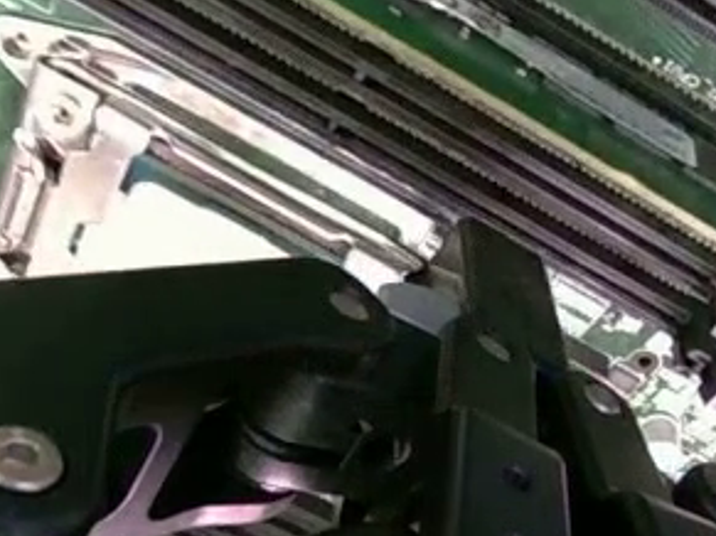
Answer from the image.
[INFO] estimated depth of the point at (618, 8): 5.8in
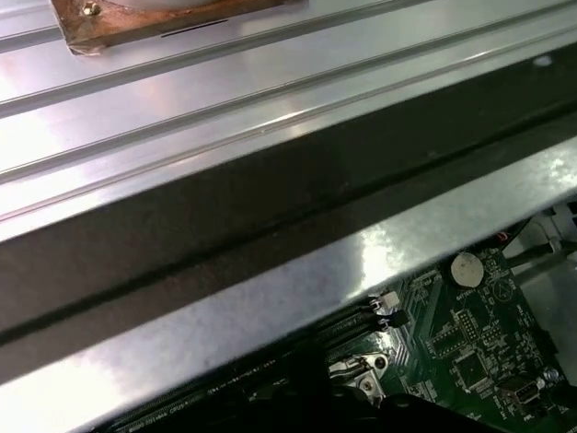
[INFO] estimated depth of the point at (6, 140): 7.7in
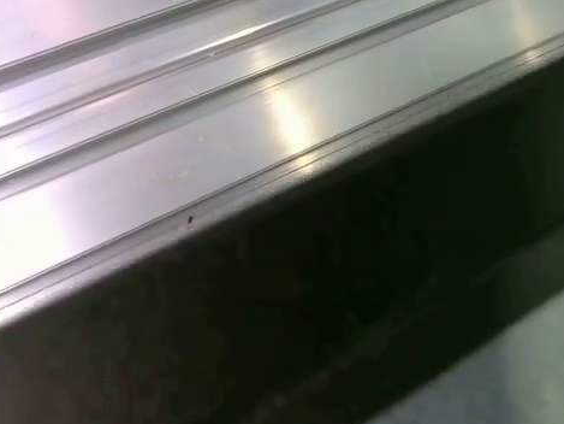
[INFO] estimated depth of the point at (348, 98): 8.6in
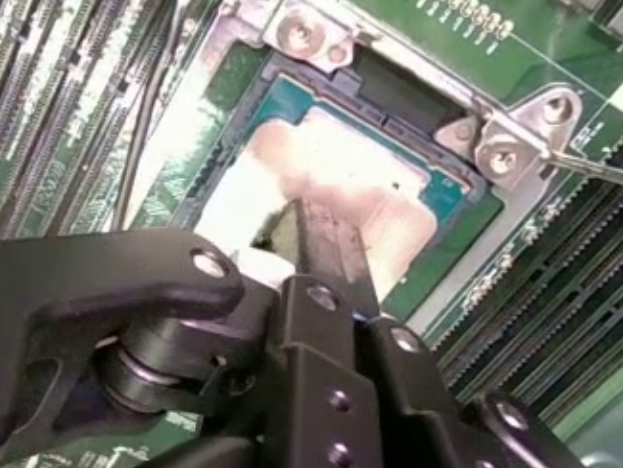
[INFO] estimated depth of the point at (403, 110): 6.1in
